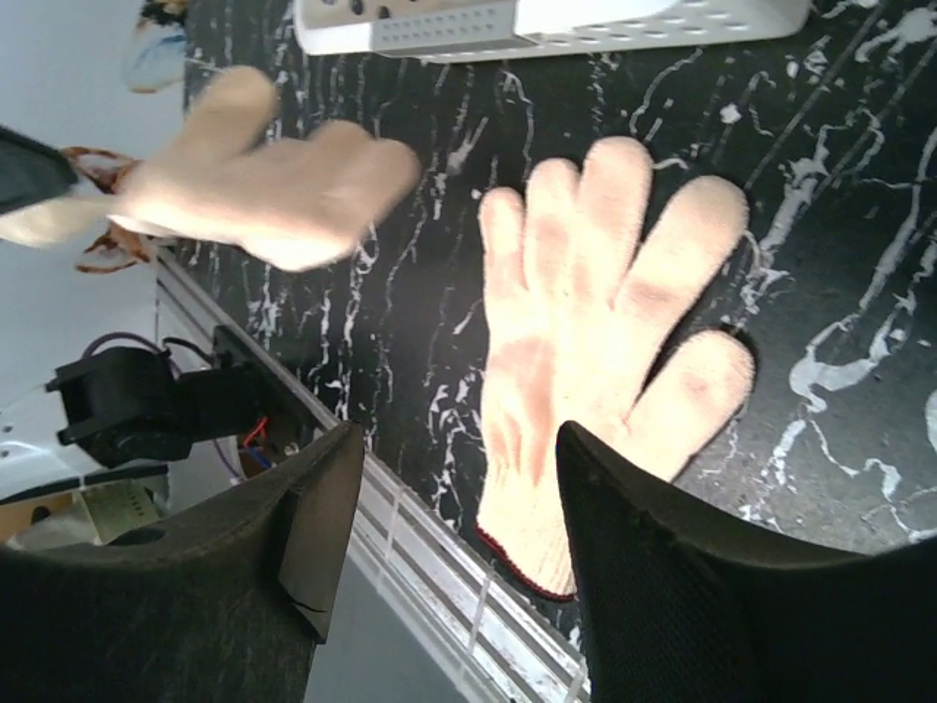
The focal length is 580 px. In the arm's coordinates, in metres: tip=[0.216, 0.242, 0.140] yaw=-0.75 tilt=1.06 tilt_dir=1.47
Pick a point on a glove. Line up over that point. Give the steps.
Glove: pixel (583, 306)
Where the gripper would land: (682, 389)
Gap right in the picture ~ -0.047 m
Gap up in the picture ~ 0.033 m
Picture right, in the arm's axes = (cos(yaw), sin(yaw)) = (cos(-0.75), sin(-0.75)) = (0.732, -0.682)
Picture up, in the arm's axes = (-sin(yaw), cos(yaw)) = (0.682, 0.732)
Move = gap right * picture right + gap up * picture up = -0.047 * (0.732, -0.682) + 0.033 * (0.682, 0.732) = (-0.012, 0.056) m
Goal = tip + move = (0.216, 0.242) + (-0.012, 0.056) = (0.204, 0.298) m
Length of the move = sqrt((-0.012)**2 + 0.056**2) = 0.057 m
Lined up before moving (within 0.02 m)? 0.057 >= 0.02, so no
